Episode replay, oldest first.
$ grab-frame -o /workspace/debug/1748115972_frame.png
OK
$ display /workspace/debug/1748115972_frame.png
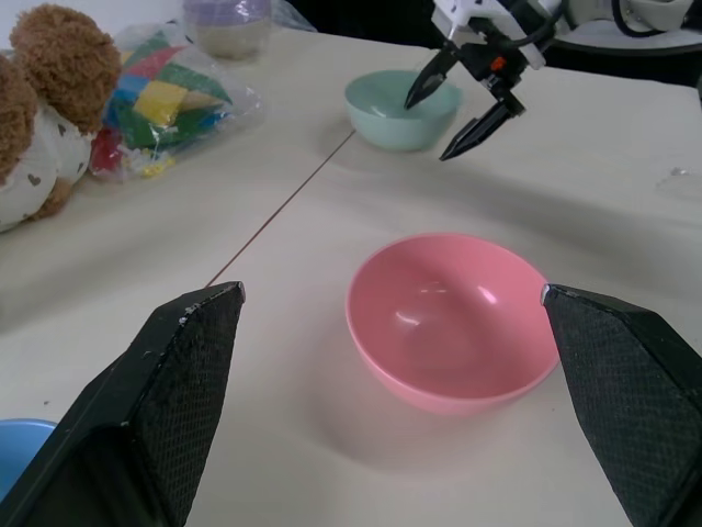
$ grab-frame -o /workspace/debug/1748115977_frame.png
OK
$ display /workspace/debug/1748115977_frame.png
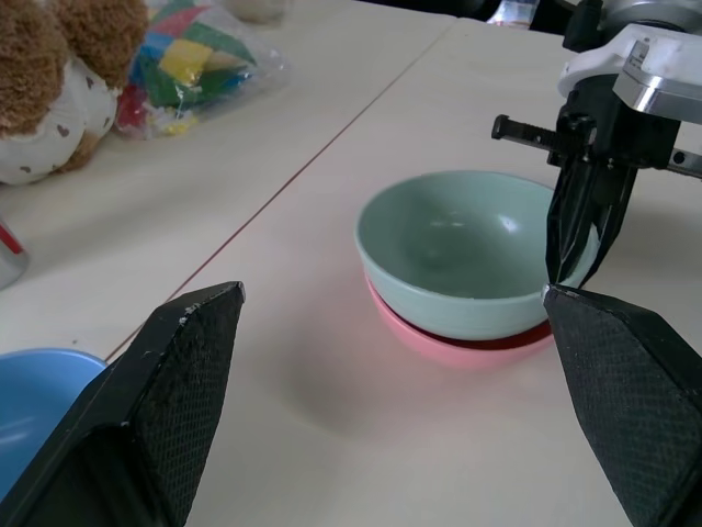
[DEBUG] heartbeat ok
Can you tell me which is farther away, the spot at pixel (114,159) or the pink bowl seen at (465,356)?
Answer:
The spot at pixel (114,159) is further.
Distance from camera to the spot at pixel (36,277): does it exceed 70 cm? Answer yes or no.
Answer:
no
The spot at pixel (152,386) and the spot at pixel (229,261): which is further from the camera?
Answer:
The spot at pixel (229,261) lies farther out.
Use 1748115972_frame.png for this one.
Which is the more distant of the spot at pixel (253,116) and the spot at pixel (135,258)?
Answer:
The spot at pixel (253,116), it's more distant.
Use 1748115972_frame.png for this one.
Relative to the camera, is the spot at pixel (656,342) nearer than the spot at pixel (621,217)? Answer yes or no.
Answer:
yes
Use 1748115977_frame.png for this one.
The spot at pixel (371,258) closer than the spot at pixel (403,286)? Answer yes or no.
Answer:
no
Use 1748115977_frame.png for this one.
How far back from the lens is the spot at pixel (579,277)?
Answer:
Somewhere near 22.0 cm.
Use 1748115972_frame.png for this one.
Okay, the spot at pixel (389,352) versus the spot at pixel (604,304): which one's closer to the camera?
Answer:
Looks like the spot at pixel (604,304).
